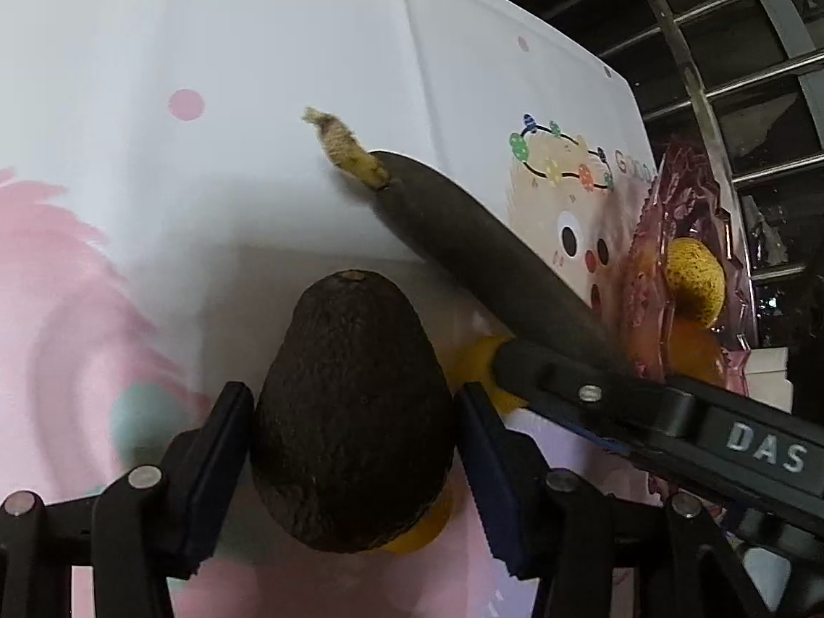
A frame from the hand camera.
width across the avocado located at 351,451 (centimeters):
4.9
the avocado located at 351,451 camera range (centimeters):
9.1
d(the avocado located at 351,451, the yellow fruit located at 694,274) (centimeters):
23.8
